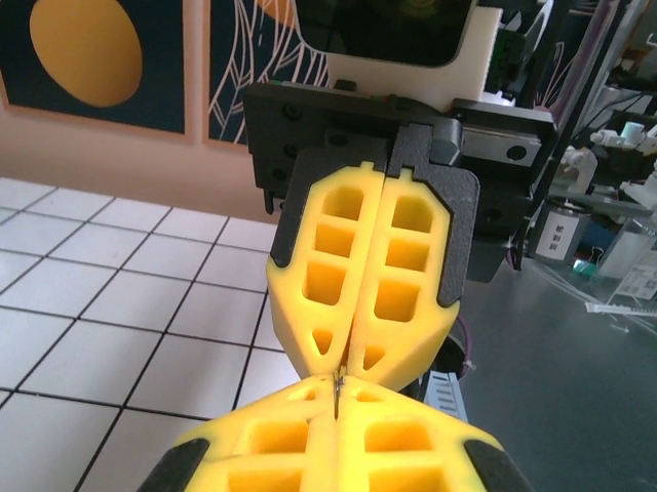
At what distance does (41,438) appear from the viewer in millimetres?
339

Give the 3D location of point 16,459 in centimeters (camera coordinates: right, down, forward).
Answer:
(-24.7, 16.9, 32.2)

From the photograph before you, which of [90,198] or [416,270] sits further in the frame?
[90,198]

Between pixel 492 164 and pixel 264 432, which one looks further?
pixel 492 164

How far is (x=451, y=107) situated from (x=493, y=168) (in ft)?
0.09

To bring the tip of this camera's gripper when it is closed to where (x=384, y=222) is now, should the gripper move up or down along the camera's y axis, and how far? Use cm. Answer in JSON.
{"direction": "up", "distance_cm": 4.1}

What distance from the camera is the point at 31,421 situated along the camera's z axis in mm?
349

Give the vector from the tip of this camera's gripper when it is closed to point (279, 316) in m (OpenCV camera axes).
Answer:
(-0.014, -0.016, 0.014)

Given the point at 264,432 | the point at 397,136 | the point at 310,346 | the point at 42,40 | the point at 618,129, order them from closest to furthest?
the point at 264,432 < the point at 310,346 < the point at 397,136 < the point at 42,40 < the point at 618,129

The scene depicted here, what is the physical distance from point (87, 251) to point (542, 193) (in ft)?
2.37

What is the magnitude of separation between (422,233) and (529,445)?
16.07 inches

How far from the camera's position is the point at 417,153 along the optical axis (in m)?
0.12

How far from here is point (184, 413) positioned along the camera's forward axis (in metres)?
0.38

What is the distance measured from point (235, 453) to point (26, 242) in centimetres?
63.8

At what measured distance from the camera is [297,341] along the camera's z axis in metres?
0.10

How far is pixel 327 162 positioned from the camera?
4.64 inches

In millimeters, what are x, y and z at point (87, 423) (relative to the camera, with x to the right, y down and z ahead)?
(-211, 155, 355)

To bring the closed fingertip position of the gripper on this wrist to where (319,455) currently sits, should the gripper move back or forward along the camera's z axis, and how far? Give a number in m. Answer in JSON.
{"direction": "back", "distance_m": 0.033}

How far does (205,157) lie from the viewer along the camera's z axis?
727mm

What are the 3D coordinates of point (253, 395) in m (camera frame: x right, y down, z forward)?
(-0.074, 0.149, 0.410)

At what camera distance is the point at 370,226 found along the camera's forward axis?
109 millimetres

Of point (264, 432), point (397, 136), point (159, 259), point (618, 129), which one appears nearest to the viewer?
point (264, 432)

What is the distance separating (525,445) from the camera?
1.343 feet

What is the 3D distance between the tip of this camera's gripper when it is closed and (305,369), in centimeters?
1.0

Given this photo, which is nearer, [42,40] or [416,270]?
[416,270]

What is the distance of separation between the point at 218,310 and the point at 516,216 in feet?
1.40

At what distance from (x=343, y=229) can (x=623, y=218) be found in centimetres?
122.3
